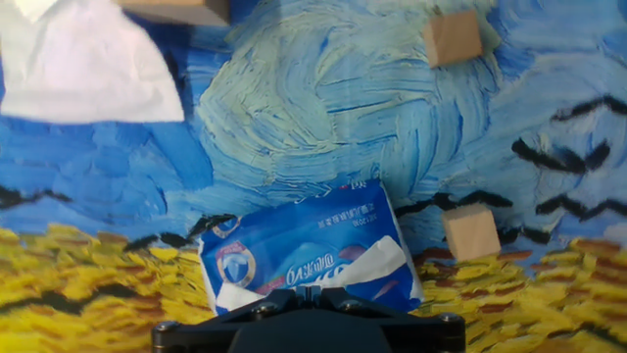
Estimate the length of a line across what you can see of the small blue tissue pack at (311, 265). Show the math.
Actual span ≈ 13.9 cm
Endpoints: (208, 293), (403, 241)
Span in pixels = sqrt((403 - 208)^2 + (293 - 241)^2) = 202 px
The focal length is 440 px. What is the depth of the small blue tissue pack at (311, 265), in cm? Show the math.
Depth = focal length * actual span / span in pixels = 440 * 13.9 / 202 = 30.3 cm
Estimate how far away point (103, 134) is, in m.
0.340
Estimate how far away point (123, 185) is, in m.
0.344
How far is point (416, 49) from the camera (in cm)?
32.3
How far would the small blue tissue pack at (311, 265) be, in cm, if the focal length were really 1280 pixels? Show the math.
Depth = focal length * actual span / span in pixels = 1280 * 13.9 / 202 = 88.1 cm
